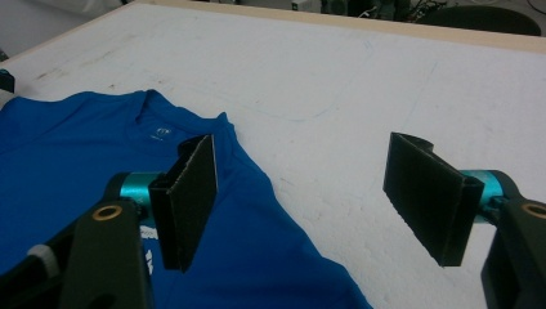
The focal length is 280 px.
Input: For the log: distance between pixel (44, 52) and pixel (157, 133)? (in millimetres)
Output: 429 millimetres
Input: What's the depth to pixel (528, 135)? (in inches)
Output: 8.6 inches
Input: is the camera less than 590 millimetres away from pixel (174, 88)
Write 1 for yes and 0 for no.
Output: 1
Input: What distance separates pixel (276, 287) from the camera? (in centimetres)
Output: 16.6 centimetres
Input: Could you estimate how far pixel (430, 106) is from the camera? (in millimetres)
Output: 259 millimetres
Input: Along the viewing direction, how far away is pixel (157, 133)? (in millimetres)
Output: 290 millimetres
